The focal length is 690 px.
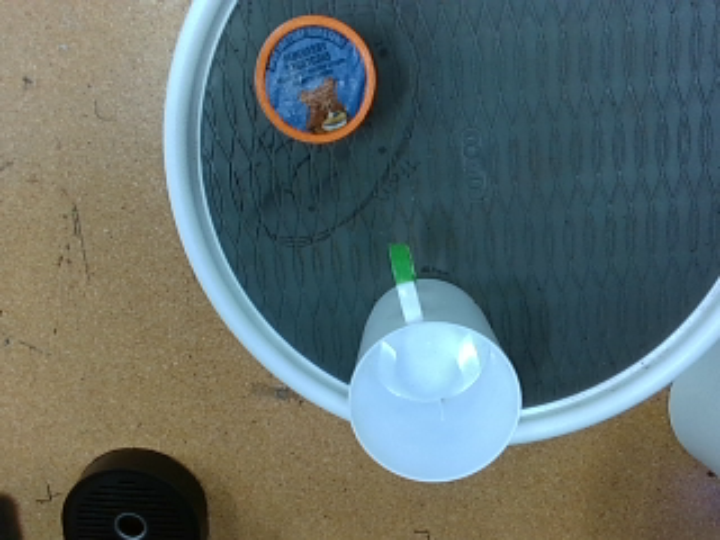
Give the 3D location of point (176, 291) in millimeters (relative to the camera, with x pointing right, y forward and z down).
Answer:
(-157, 555, 18)

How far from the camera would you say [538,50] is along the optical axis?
1.058 feet

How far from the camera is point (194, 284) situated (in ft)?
1.813

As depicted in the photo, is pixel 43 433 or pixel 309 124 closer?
pixel 309 124

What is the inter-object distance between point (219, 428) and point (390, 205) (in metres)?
0.327

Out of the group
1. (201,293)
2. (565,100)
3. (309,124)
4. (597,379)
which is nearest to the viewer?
(309,124)

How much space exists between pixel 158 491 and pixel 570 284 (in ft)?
1.307

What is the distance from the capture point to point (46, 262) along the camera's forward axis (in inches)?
21.72

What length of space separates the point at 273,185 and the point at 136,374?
304 mm

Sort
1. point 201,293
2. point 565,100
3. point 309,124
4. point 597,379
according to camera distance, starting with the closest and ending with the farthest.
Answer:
1. point 309,124
2. point 565,100
3. point 597,379
4. point 201,293

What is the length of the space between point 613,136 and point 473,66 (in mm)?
75

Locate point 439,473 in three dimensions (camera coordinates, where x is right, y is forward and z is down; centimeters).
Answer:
(2.9, 29.9, 8.9)

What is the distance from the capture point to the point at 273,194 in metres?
0.348

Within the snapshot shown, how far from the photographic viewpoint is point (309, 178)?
346mm

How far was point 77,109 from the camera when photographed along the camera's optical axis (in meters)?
0.514

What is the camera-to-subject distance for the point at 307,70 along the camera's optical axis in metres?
0.285

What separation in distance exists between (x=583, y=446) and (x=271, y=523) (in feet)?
0.926

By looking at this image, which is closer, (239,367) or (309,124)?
(309,124)

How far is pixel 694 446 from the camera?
556 mm

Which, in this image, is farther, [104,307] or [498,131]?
[104,307]

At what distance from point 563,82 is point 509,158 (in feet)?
0.140

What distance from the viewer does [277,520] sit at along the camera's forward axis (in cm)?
61.8

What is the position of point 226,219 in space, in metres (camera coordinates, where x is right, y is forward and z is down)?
(-0.074, 0.351, -0.025)
